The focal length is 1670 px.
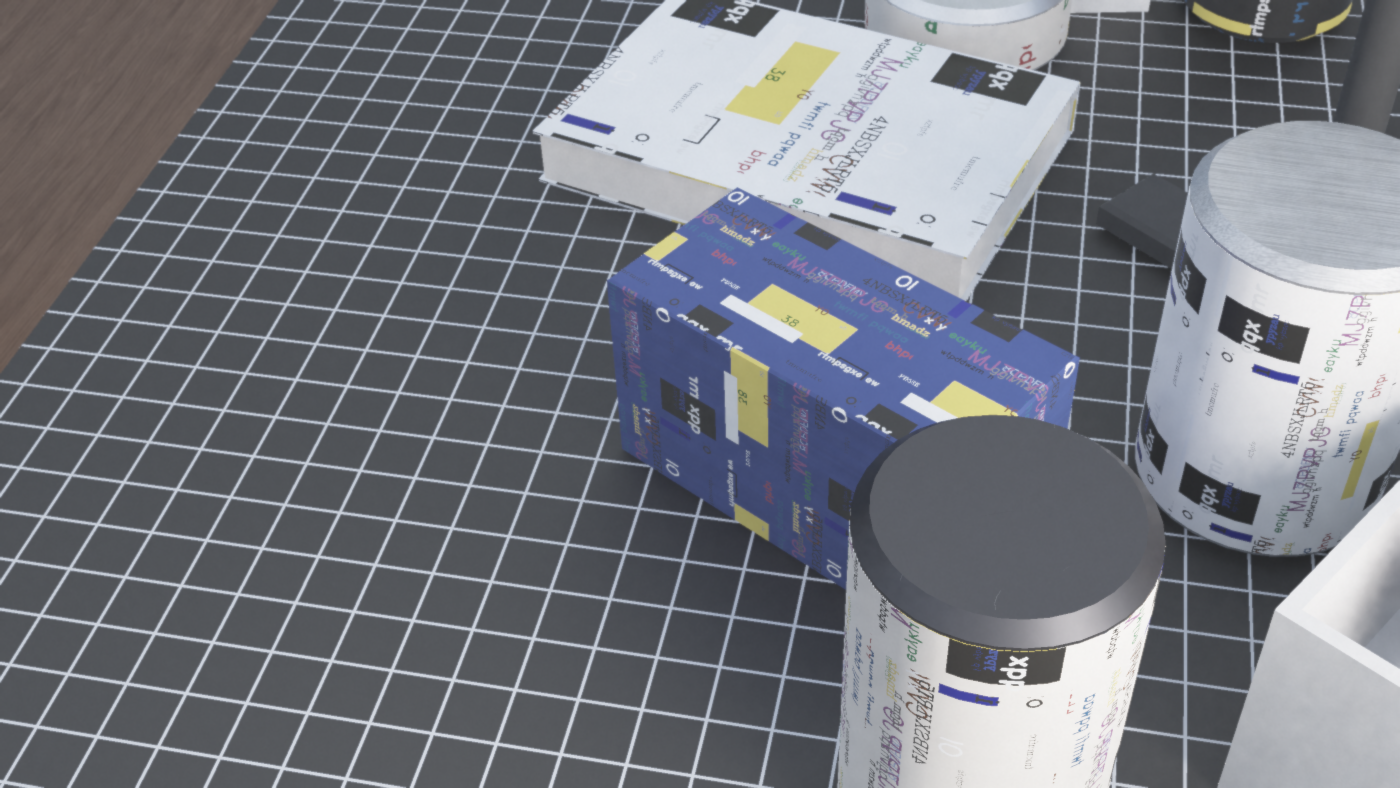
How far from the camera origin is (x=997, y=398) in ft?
1.467

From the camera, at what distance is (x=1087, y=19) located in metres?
0.717

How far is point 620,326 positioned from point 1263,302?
0.597ft

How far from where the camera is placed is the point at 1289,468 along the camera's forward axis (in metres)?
0.467

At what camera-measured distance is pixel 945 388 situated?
451 mm

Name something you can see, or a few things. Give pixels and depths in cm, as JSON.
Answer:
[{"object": "book", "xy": [815, 132], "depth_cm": 62.3}, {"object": "box", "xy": [802, 369], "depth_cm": 45.8}]

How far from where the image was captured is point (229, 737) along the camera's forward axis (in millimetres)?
463

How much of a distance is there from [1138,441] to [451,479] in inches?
8.50

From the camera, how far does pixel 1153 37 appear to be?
0.705m

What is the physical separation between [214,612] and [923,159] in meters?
0.294

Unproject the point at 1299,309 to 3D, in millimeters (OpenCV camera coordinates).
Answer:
(155, -22, 430)

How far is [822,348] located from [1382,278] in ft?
0.478

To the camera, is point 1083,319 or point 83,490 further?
point 1083,319

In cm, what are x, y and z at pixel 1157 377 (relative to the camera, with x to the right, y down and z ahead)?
(13.5, -0.5, 49.2)

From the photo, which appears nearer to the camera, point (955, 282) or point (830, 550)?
point (830, 550)

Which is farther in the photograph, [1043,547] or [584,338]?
[584,338]

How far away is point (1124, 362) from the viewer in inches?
22.09

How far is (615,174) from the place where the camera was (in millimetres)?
625
